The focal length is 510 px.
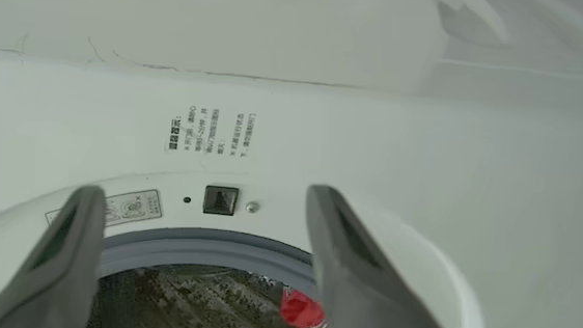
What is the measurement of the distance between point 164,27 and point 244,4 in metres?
0.083

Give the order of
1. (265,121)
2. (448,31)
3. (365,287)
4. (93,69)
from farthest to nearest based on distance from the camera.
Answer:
1. (448,31)
2. (265,121)
3. (93,69)
4. (365,287)

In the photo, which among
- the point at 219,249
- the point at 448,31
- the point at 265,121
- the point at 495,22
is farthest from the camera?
the point at 495,22

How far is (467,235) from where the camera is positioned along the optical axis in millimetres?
365

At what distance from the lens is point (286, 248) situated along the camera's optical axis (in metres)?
0.379

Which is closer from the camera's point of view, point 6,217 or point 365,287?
point 365,287

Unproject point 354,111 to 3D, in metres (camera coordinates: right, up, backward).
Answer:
(0.033, 0.029, -0.295)

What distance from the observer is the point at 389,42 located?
1.183 ft

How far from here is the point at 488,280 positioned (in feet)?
1.297

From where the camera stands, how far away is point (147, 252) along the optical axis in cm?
35.7

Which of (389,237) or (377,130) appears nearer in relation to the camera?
(377,130)

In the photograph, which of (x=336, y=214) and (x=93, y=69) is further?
(x=93, y=69)

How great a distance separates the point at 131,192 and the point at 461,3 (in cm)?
34.4

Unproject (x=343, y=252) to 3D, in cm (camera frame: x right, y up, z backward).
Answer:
(0.9, -1.6, -9.4)

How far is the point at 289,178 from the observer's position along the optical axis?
31.3cm

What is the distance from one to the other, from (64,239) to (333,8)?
1.159ft

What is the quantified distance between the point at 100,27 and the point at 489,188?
10.18 inches

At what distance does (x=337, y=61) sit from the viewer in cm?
31.4

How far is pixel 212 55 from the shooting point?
0.286m

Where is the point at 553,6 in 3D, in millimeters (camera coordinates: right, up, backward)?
(255, 155, -553)

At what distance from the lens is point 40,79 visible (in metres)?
0.251

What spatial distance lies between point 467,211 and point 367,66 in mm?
116

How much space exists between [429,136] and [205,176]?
136mm
